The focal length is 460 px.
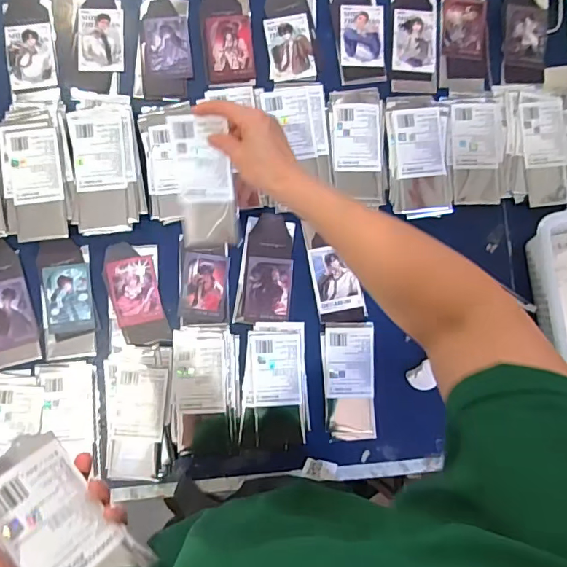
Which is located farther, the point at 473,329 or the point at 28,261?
the point at 28,261

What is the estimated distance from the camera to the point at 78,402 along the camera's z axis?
0.649m

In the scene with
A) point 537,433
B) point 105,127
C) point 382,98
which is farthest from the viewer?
point 382,98

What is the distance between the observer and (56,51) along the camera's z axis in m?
0.676

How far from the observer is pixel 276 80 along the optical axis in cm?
70.3

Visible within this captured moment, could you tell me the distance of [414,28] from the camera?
2.391 feet

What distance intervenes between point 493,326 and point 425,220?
0.372 m

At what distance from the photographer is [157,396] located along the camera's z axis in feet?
2.120

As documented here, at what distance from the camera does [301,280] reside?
0.687 m

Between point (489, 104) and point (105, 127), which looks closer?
point (105, 127)

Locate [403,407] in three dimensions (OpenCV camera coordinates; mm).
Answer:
(172, 177, 680)

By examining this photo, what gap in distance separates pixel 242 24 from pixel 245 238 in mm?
334

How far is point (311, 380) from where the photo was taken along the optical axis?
0.681 m

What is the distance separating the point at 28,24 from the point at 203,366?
22.57 inches

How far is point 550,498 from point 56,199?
643 millimetres

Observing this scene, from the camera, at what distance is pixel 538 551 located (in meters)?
0.214

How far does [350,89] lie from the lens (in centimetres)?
71.5

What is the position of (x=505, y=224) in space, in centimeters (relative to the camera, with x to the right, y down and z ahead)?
(34.3, -9.1, 73.1)

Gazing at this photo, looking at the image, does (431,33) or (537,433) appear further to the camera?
(431,33)

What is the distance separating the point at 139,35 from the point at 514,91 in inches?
23.06

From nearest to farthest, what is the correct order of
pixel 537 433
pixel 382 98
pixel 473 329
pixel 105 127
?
pixel 537 433
pixel 473 329
pixel 105 127
pixel 382 98

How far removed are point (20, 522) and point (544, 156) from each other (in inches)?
31.69

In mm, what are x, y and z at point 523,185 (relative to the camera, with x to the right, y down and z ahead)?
(372, -153, 732)
